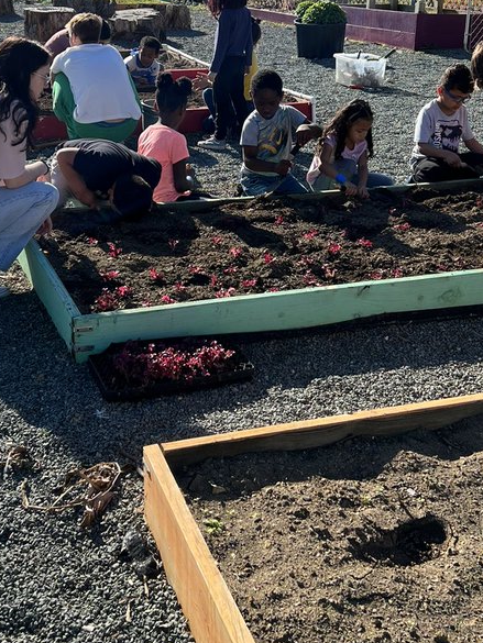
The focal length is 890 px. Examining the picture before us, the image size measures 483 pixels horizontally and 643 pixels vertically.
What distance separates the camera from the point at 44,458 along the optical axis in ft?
11.5

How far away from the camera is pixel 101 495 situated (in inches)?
128

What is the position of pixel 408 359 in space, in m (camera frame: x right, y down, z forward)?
(0.80, 0.18, 4.34)

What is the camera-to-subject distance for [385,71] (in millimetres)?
11547

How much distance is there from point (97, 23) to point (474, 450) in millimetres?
4191

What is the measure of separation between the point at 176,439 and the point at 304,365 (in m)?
0.83

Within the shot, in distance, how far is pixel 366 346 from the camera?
4428 mm

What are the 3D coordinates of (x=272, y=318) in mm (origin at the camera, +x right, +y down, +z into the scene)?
(150, -22, 4394)

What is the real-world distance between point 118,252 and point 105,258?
0.36ft

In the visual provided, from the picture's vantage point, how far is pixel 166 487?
2910mm

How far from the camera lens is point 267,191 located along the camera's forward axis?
595cm

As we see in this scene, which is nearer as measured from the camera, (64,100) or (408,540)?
(408,540)

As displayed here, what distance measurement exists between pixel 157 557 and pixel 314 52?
11344 millimetres

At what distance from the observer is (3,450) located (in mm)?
3551

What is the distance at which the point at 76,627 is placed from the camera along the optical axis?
276cm

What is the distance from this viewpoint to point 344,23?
13.0 m

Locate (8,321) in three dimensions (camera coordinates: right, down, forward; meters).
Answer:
(-1.19, -0.01, 4.57)

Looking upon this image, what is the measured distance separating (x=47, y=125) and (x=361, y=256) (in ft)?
13.5

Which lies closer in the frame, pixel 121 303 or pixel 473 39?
pixel 121 303

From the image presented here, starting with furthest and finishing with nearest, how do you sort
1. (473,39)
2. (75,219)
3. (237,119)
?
(473,39) → (237,119) → (75,219)

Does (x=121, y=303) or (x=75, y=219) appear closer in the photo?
(x=121, y=303)

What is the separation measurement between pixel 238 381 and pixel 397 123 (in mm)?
6018

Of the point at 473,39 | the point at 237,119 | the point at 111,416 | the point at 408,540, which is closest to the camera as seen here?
the point at 408,540
